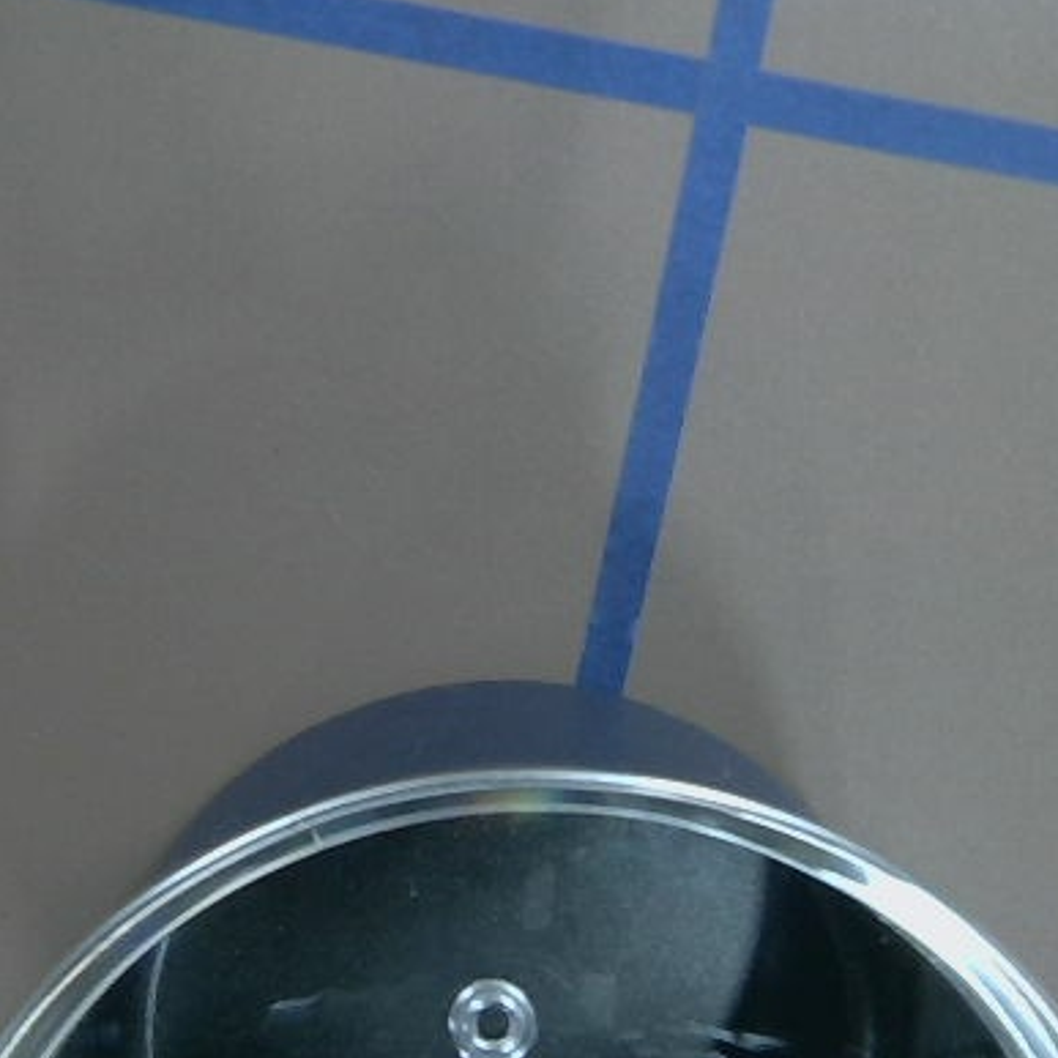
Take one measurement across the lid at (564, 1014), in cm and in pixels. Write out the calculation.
True size ≈ 13.8 cm
Edges: (28, 1014), (1045, 1014)
Size in pixels = 1045 − 28 = 1017 px
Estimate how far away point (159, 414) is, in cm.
24.5
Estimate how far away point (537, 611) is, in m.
0.251
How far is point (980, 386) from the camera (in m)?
0.243
